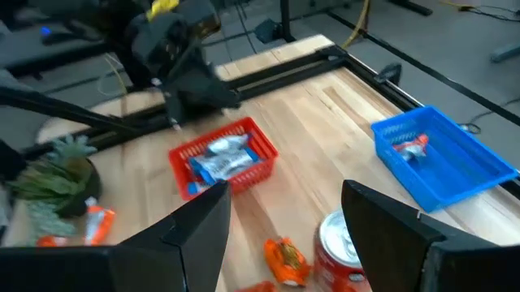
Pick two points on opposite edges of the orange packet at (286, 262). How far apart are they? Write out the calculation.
True span ≈ 4.1 cm
Opposite edges: (272, 272), (300, 253)
Apparent span = √((300 − 272)² + (272 − 253)²) = 34 px
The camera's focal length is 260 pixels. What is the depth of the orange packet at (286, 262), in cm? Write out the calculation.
Distance from the camera = focal length × true span ÷ apparent span = 260 × 4.1 ÷ 34 = 31.4 cm
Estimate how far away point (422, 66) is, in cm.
206.3
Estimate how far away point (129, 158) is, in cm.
51.6
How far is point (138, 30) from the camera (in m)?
0.305
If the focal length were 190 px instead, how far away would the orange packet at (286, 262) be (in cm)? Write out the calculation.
Distance from the camera = focal length × true span ÷ apparent span = 190 × 4.1 ÷ 34 = 22.9 cm
